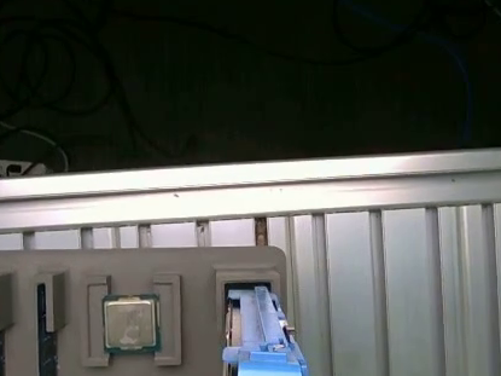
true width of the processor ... 36 millimeters
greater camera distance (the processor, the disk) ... the processor
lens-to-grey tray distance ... 319 millimeters
